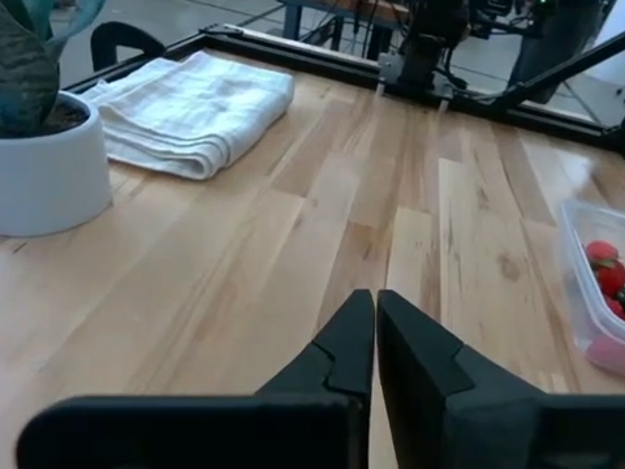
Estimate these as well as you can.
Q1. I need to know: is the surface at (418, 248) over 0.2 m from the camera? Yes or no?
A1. Yes

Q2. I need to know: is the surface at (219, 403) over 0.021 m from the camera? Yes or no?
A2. Yes

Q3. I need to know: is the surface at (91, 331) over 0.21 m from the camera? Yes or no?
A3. Yes

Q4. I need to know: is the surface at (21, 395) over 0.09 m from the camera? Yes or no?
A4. Yes

